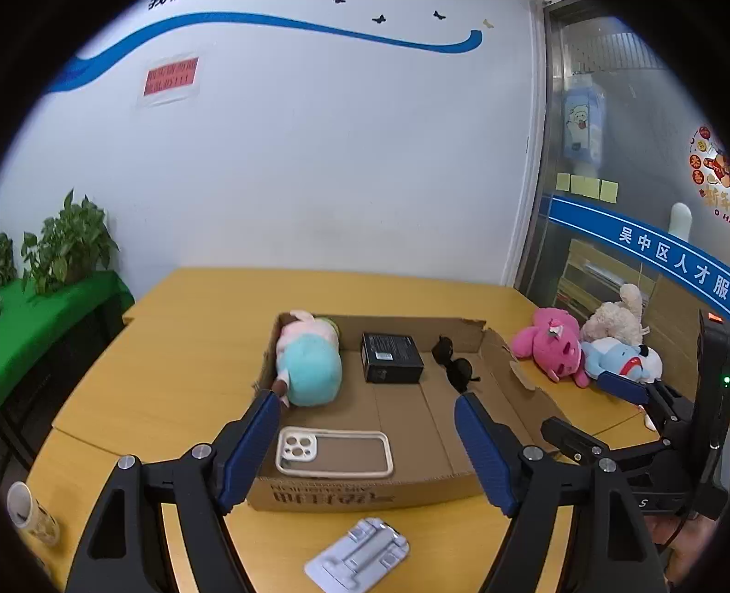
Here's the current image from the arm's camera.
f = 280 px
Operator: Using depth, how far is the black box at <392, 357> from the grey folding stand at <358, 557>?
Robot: Around 32.1 centimeters
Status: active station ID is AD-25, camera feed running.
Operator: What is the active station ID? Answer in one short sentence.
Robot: The active station ID is AD-25.
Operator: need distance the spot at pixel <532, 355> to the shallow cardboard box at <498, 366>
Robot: Around 15.9 centimeters
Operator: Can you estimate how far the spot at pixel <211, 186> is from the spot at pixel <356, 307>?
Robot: Around 59.8 centimeters
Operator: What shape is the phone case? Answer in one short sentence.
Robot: The phone case is a rectangle with rounded corners.
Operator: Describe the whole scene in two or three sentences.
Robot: A shallow cardboard box holding a plush toy, a black box, a phone case and a dark folded item sits on a yellow-brown table, with black gripper fingers in front of it. More plush toys are on the right near a glass panel, and a grey folding stand lies in front of the box. Behind the table is a white wall with a blue wavy stripe, and there are green plants on the left.
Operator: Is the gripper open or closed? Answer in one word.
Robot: Open
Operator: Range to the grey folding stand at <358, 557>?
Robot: Around 18.9 centimeters
